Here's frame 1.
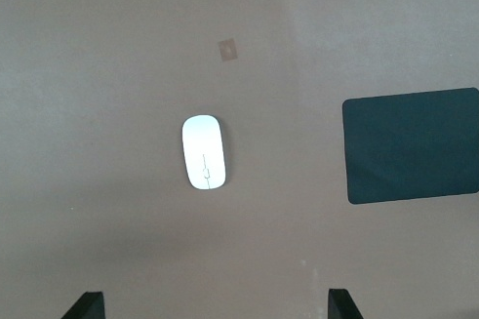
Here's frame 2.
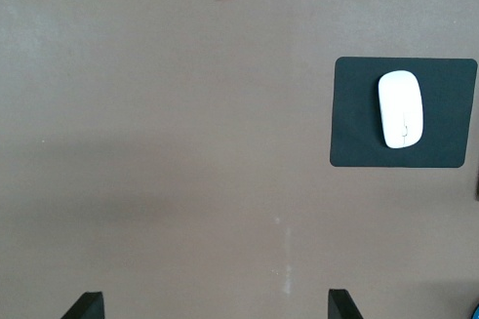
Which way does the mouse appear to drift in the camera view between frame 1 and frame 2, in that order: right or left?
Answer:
Right.
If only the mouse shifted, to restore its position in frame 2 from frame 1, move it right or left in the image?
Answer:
Right.
